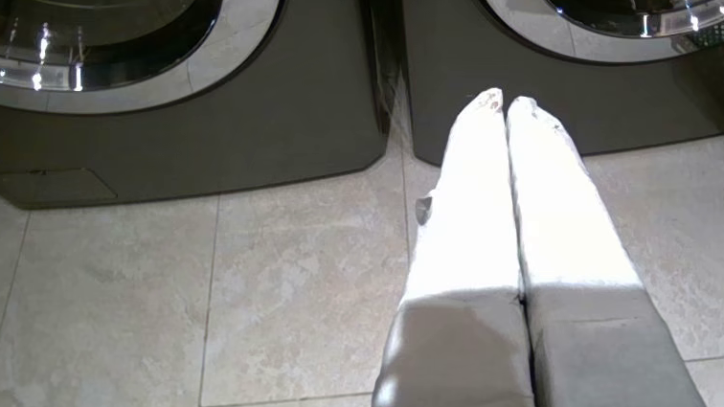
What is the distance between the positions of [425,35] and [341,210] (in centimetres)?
40.5

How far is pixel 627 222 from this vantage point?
1.05 meters

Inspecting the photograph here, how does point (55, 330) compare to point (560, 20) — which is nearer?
point (560, 20)

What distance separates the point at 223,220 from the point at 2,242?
382 millimetres

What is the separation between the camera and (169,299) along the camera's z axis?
43.56 inches

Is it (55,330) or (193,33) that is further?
(55,330)

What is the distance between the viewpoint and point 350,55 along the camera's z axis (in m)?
0.88

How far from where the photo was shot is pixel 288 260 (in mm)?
1112

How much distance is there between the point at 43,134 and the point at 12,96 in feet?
0.40

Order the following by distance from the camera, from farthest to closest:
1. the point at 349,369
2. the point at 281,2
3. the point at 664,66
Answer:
the point at 349,369 > the point at 664,66 > the point at 281,2

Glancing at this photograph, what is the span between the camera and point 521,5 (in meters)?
0.75

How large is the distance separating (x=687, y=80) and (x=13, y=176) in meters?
1.07

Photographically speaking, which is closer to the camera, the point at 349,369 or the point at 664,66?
the point at 664,66

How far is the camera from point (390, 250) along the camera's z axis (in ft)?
3.59

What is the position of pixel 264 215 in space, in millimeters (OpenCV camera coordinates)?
(-172, 17, 1152)

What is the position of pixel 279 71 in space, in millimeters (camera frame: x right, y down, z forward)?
(-115, -184, 877)

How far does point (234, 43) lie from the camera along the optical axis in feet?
2.62

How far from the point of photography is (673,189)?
1074mm

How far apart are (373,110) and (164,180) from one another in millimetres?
371

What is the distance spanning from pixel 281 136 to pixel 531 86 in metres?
0.40

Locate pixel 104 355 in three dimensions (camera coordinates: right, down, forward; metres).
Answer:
(-0.405, 0.237, 1.079)

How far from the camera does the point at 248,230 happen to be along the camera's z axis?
1.14m

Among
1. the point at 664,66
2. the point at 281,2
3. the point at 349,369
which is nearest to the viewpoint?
the point at 281,2
